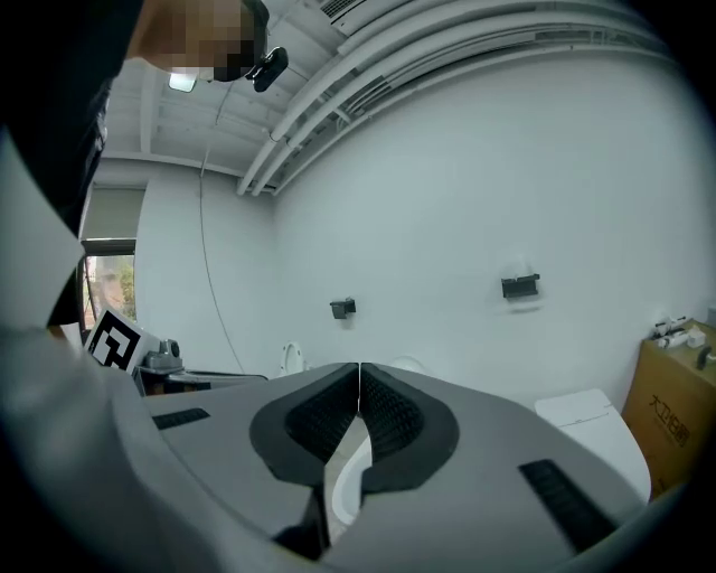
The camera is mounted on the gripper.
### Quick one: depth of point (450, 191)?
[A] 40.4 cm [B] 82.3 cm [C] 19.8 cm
[B] 82.3 cm

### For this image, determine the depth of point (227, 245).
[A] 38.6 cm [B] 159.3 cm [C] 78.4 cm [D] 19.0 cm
[B] 159.3 cm

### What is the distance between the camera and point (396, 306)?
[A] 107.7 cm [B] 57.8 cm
[A] 107.7 cm

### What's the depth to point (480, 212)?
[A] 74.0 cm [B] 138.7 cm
[A] 74.0 cm

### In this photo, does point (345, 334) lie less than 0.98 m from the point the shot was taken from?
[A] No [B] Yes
[A] No

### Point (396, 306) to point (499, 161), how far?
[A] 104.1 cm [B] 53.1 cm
[A] 104.1 cm

